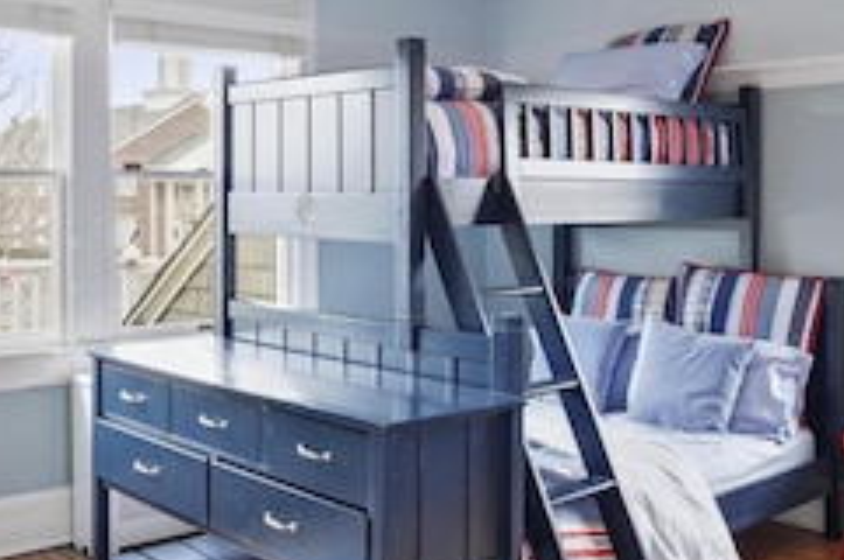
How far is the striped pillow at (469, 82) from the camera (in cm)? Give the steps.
Opposite edges: (426, 80), (525, 82)
Physical size ≈ 28.1 cm
Apparent size = √((525 - 426)² + (82 - 80)²) = 99 px
Focal length ≈ 1210 px
Distance = focal length × physical size / apparent size = 1210 × 28.1 / 99 = 343.4 cm
